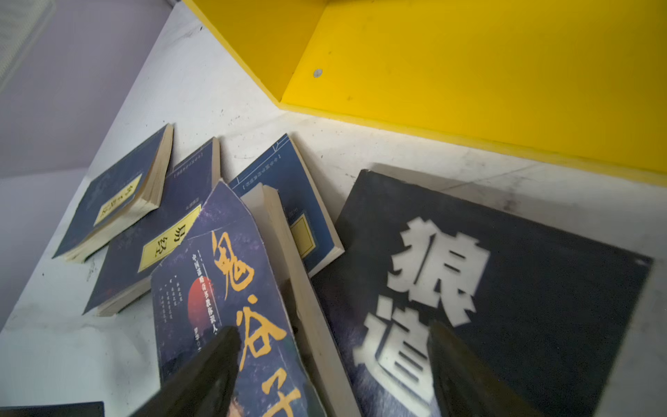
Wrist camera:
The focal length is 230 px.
Query: Pulling the black book near <541, 274> toward the side edge of the photo it's closest to: right or left?
Result: Right.
Query: Would the black book near <541, 274> lead if the dark-blue portrait book near <223, 288> and the black book near <541, 274> got reeled in toward the camera together?
Result: Yes.
Query: Which way would a fan aimed from the dark-blue portrait book near <223, 288> at the black book near <541, 274> push the air, left or right as seen by the camera?
Result: Right.
Query: If someone wrongly assumed the black book near <541, 274> and the dark-blue portrait book near <223, 288> were equally far from the camera, would they underestimate or overestimate how big the black book near <541, 274> is compared with the dark-blue portrait book near <223, 288>?
Result: Overestimate.
